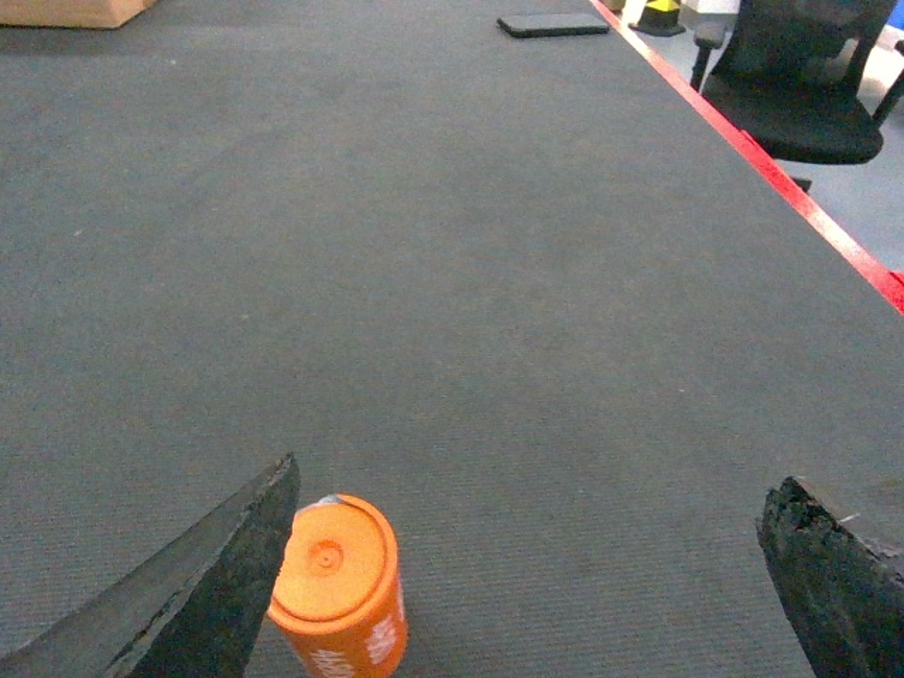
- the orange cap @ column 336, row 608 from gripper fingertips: 0.103 meters
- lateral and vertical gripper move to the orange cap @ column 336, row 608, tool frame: 0.048 meters to the left, 0.085 meters down
